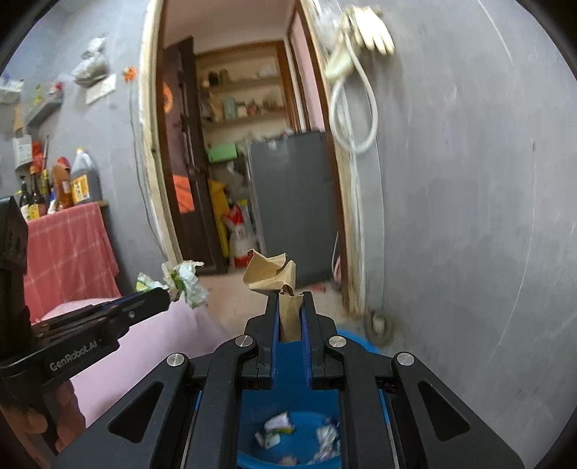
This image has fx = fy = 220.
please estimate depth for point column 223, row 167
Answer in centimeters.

The depth is 166.1 cm.

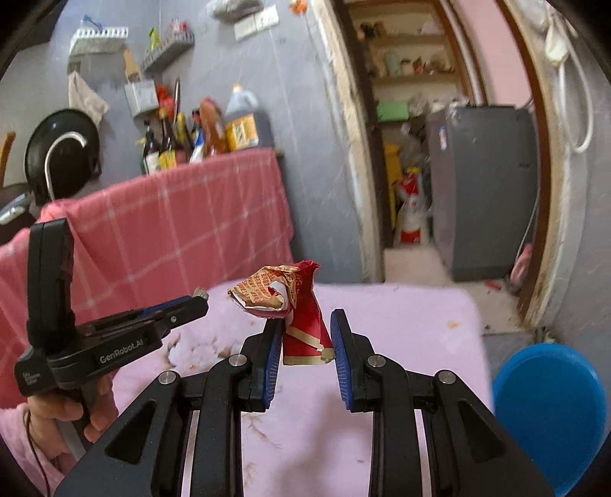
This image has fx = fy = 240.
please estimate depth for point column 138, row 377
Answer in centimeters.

The depth is 22.3 cm.

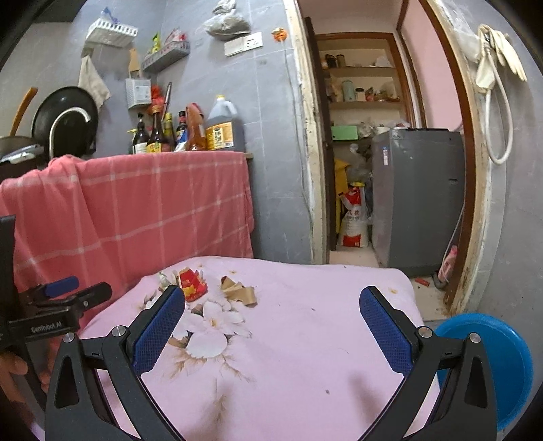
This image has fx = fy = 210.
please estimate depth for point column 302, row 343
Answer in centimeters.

The depth is 19.1 cm.

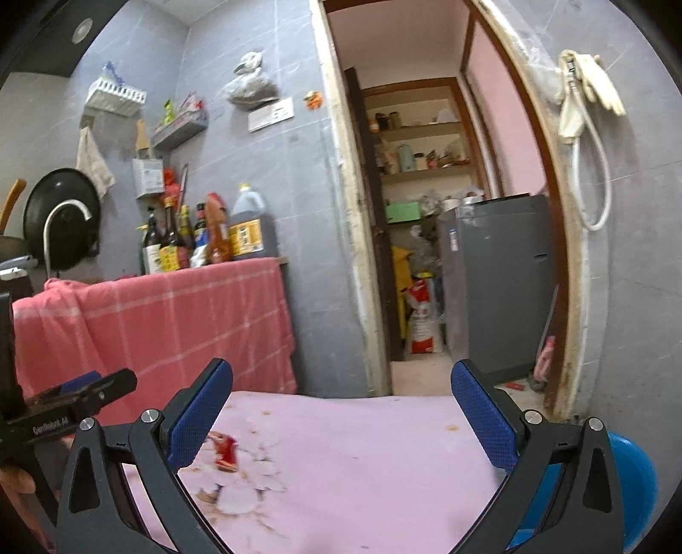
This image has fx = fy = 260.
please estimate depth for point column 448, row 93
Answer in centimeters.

The depth is 161.9 cm.

